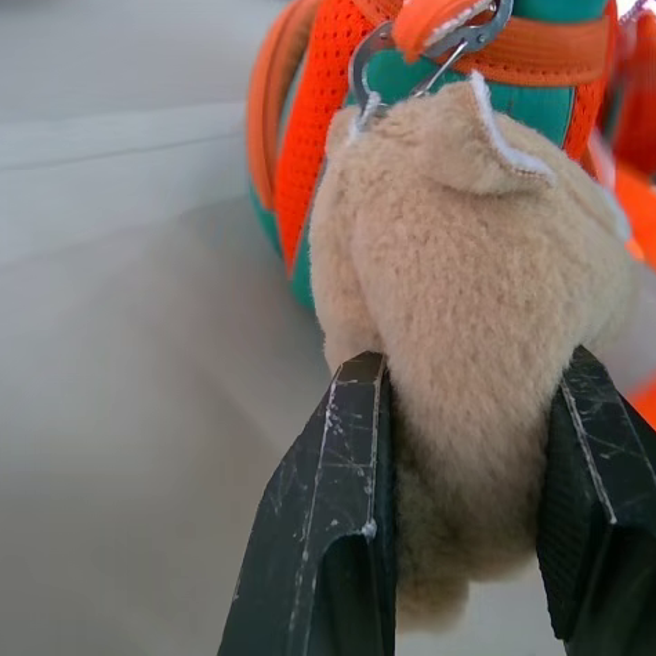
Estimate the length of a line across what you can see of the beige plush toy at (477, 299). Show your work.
Actual span: about 6.8 cm
Edges: (421, 95), (536, 510)
Apparent span = sqrt((536 - 421)^2 + (510 - 95)^2) = 431 px
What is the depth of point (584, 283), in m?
0.081
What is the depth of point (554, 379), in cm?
7.3
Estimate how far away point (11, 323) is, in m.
0.140
